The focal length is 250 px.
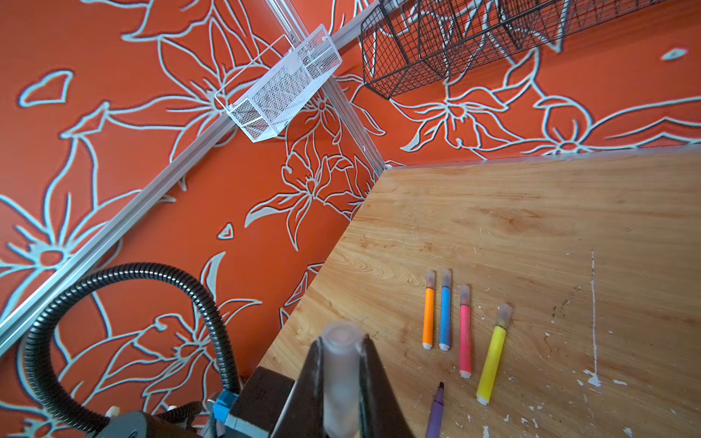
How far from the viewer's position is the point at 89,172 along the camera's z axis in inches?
17.39

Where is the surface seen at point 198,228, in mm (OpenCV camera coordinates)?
(-325, 35, 557)

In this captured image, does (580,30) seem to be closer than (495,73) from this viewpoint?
Yes

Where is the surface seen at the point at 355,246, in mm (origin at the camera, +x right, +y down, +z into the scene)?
(36, 90, 687)

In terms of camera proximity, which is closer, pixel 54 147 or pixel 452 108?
pixel 54 147

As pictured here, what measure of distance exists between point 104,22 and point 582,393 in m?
0.888

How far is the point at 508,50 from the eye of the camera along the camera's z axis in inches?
17.29

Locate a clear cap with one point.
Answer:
(338, 363)

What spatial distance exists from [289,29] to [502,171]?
2.050ft

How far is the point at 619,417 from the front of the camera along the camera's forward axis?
0.853 feet

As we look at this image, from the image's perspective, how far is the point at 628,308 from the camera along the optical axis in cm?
30.6

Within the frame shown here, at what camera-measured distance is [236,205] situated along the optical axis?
23.86 inches

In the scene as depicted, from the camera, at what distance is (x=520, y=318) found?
36.3cm

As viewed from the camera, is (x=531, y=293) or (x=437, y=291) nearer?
(x=531, y=293)

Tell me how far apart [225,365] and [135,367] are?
54.5 centimetres

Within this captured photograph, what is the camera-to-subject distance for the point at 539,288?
37.3 centimetres

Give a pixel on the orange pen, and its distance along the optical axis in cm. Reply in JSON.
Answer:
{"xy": [427, 323], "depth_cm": 42.5}

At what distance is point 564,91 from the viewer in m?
0.437

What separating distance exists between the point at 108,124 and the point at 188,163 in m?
0.137
